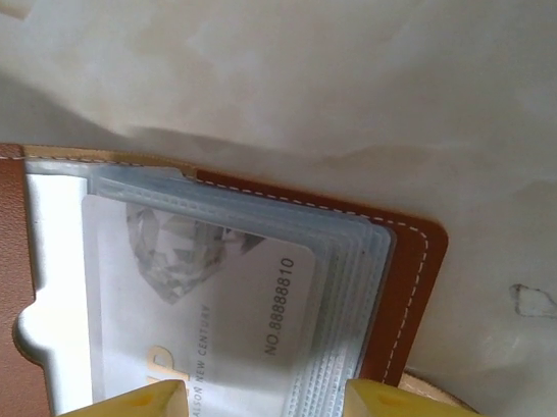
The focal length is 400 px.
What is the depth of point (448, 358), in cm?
9.8
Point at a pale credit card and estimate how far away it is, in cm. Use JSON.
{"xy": [198, 303], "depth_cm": 9.4}
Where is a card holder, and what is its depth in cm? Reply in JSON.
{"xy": [420, 240], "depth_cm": 8.6}
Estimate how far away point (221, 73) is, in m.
0.088
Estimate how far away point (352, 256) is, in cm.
8.6
